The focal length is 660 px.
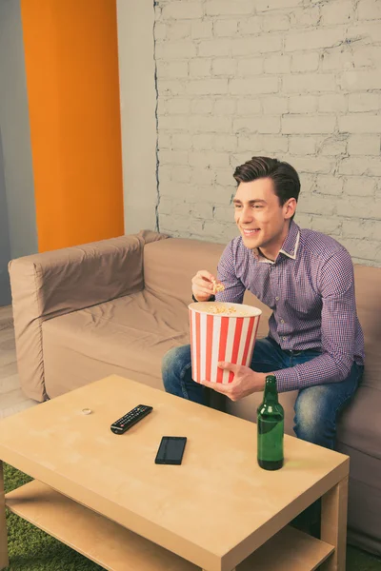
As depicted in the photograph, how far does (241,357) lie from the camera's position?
1.67m

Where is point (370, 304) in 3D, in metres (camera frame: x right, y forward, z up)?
(0.64, 2.36, -0.07)

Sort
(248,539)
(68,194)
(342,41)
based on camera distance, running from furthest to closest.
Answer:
(68,194), (342,41), (248,539)

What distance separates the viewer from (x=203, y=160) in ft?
10.4

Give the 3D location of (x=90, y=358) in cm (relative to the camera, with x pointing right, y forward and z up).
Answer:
(-39, 261, -29)

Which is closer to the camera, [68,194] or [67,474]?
[67,474]

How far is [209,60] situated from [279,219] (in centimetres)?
143

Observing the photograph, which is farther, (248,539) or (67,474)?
(67,474)

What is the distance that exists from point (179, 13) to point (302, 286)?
1770mm

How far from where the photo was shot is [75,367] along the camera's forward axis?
8.81 feet

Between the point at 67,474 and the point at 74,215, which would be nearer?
the point at 67,474

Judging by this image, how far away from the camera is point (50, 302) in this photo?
2812 millimetres

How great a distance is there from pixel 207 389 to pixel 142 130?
5.73 ft

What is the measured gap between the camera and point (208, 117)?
3.10 m

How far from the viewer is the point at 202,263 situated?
2904 millimetres

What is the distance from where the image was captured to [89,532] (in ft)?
5.37

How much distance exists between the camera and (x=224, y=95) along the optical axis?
301 centimetres

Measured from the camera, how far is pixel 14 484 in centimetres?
217

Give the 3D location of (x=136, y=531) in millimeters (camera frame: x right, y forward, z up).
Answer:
(-110, 1359, -504)

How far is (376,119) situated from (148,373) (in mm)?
1287

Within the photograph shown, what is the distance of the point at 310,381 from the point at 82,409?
2.06 ft

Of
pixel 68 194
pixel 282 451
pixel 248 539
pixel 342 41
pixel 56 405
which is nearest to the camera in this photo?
pixel 248 539

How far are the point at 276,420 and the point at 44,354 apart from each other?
1.55 m
